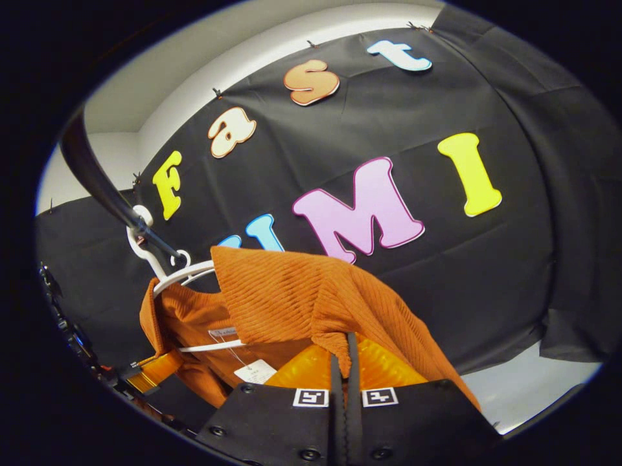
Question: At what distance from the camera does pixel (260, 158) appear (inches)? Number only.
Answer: 26.8

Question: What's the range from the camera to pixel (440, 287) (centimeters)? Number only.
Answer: 54.3

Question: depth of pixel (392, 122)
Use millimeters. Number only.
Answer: 525

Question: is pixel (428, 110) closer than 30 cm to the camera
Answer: No.

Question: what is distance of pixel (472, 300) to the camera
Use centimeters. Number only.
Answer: 51.6

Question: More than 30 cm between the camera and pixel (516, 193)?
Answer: Yes.

